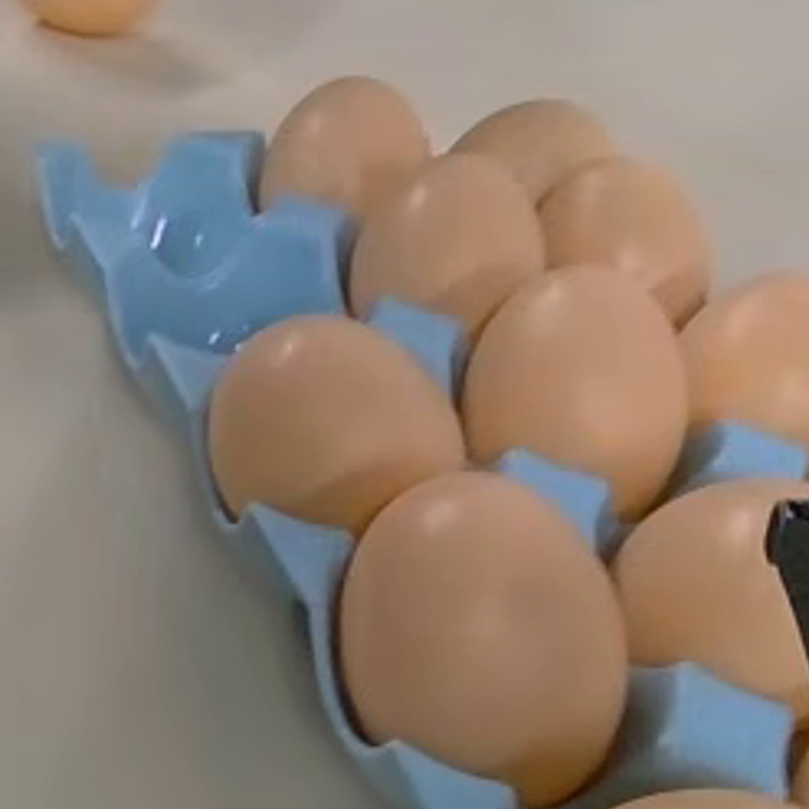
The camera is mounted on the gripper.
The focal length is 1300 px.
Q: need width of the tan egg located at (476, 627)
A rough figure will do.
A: Around 45 mm.
